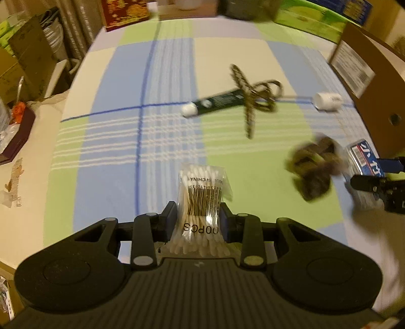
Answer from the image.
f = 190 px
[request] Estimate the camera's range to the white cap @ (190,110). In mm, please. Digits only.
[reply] 209
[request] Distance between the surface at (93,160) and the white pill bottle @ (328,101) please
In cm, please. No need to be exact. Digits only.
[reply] 32
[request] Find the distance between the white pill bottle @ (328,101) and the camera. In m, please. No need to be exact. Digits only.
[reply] 0.22
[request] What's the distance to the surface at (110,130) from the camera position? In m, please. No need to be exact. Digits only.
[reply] 0.21
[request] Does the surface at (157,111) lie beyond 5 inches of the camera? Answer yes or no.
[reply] Yes.
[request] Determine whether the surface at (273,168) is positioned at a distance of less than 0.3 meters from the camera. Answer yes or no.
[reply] Yes.
